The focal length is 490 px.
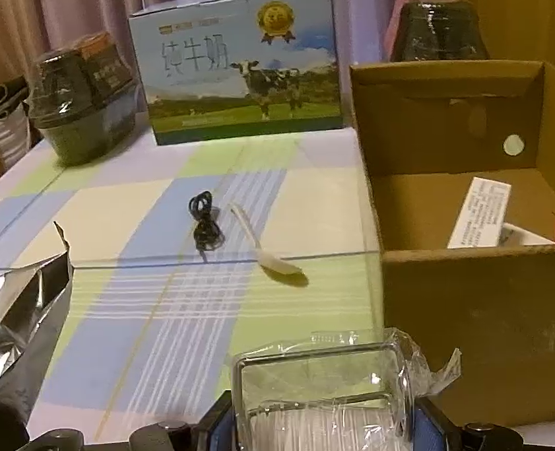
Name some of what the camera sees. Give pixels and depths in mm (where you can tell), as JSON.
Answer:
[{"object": "white printed carton", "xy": [482, 212], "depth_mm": 274}, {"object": "dark wrapped bowl", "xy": [79, 107], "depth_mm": 650}, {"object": "clear plastic case", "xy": [326, 424]}, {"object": "milk carton case", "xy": [241, 61], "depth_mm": 626}]

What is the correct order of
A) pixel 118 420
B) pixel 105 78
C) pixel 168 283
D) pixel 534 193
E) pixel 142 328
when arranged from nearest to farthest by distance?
pixel 118 420
pixel 142 328
pixel 168 283
pixel 534 193
pixel 105 78

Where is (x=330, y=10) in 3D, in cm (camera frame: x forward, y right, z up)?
(57.3, 6.1, 27.0)

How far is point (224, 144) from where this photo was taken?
0.68m

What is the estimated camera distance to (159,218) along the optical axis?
0.53 m

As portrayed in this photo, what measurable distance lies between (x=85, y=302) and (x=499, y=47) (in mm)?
708

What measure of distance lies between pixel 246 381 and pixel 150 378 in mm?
226

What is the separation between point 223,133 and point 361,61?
0.95m

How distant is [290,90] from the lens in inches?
25.21

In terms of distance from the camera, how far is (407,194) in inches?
19.27

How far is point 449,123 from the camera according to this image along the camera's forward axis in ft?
1.59

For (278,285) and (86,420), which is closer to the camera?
(86,420)

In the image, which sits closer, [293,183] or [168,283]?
[168,283]

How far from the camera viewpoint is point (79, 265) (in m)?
0.48

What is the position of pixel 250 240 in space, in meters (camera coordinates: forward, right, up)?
(0.465, -0.025, -0.014)

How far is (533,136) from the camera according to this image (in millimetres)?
483

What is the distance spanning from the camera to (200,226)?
1.575ft

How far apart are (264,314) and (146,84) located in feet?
1.40
